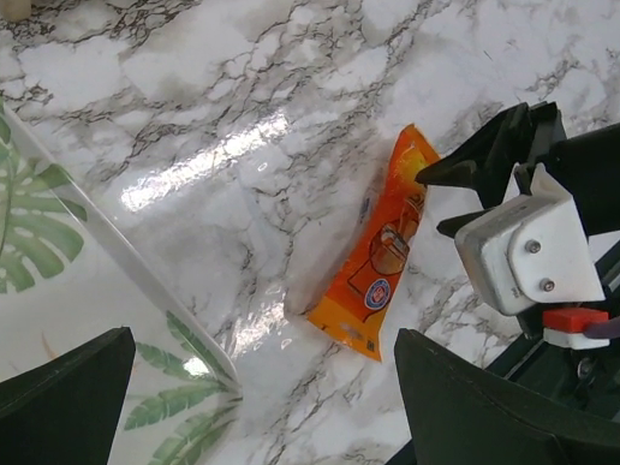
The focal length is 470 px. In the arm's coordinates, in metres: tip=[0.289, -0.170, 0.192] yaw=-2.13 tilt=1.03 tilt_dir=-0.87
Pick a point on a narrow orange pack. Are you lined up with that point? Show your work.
Narrow orange pack: at (350, 310)
Going straight down, the gripper lands at: (154, 327)
Offset right in the image ≈ 0.135 m
Offset up in the image ≈ 0.011 m
Image right, in the arm's axes = (cos(yaw), sin(yaw)) = (cos(-2.13), sin(-2.13)) = (-0.531, -0.848)
Image up, in the arm's axes = (-sin(yaw), cos(yaw)) = (0.848, -0.531)
Move = offset right × image right + offset up × image up = 0.135 × (-0.531, -0.848) + 0.011 × (0.848, -0.531) = (-0.062, -0.120) m
New position = tip + move = (0.289, -0.170) + (-0.062, -0.120) = (0.227, -0.290) m
Length of the move = √((-0.062)² + (-0.120)²) = 0.135 m
Lined up (within 0.02 m)? 0.135 ≥ 0.02, so no
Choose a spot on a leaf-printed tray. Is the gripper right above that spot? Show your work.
Leaf-printed tray: at (13, 273)
Going straight down, the gripper lands at: (154, 327)
Offset right in the image ≈ -0.080 m
Offset up in the image ≈ 0.032 m
Image right, in the arm's axes = (cos(yaw), sin(yaw)) = (cos(-2.13), sin(-2.13)) = (-0.531, -0.848)
Image up, in the arm's axes = (-sin(yaw), cos(yaw)) = (0.848, -0.531)
Move = offset right × image right + offset up × image up = -0.080 × (-0.531, -0.848) + 0.032 × (0.848, -0.531) = (0.070, 0.051) m
New position = tip + move = (0.289, -0.170) + (0.070, 0.051) = (0.359, -0.119) m
Length of the move = √(0.070² + 0.051²) = 0.087 m
Lined up (within 0.02 m)? 0.087 ≥ 0.02, so no
